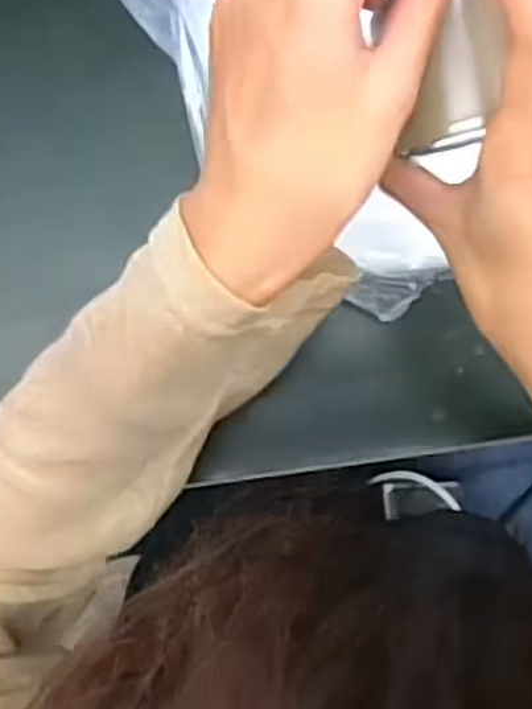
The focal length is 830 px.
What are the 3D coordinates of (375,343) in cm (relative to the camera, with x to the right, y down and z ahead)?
(6.0, -0.8, 45.8)

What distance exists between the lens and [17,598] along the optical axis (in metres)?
0.348

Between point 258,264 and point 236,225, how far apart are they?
14 mm

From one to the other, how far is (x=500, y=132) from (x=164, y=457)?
18.4cm

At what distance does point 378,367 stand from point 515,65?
23.2 centimetres

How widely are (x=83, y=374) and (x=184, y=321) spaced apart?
0.153 ft

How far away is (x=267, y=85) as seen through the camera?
0.243 metres

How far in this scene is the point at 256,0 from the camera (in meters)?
0.238

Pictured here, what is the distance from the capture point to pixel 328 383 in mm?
456

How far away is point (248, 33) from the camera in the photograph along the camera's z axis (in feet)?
0.799

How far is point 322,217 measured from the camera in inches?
10.28

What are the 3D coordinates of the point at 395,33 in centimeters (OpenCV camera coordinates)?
(4.1, -10.2, 25.3)

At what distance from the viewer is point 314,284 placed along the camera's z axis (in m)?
0.317

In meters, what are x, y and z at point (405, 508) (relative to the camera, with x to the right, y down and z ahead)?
(0.079, 0.084, 0.485)

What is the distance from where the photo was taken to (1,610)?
1.188 ft

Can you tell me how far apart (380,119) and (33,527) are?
199 mm

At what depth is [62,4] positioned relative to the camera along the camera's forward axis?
44.2 cm

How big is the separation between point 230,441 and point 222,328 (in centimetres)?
17.1
